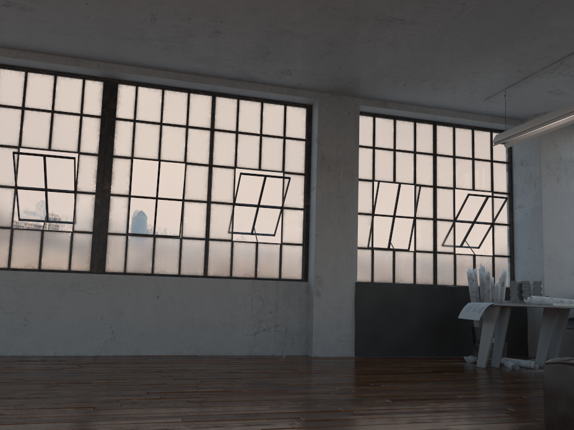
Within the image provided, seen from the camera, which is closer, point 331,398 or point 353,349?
point 331,398

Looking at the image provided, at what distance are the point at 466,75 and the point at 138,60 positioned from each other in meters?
3.71

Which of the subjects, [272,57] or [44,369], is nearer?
[44,369]

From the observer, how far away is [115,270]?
621cm

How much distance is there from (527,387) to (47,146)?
17.9 feet

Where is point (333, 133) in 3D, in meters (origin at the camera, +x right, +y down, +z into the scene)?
(0.58, -1.02, 6.92)

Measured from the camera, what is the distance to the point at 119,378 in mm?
4450

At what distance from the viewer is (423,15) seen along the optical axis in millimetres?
5001

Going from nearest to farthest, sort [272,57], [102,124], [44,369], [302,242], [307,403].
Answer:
[307,403] → [44,369] → [272,57] → [102,124] → [302,242]

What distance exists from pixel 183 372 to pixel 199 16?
3269 mm

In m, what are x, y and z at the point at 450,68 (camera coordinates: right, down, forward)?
(1.81, -1.62, 6.11)

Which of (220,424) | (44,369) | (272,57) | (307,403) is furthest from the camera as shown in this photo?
(272,57)

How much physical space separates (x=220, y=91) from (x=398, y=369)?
12.6 feet

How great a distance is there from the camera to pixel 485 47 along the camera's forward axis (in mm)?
5601

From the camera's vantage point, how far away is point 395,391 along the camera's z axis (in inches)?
166

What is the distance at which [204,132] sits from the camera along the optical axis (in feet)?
22.0

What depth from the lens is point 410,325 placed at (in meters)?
6.86

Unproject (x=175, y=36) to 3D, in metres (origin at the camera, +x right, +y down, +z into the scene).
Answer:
(-1.12, -1.79, 5.56)

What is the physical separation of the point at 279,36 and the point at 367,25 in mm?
876

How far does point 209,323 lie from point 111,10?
136 inches

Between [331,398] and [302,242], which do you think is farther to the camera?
[302,242]

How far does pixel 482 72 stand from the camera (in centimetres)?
619

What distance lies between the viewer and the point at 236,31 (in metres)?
5.41
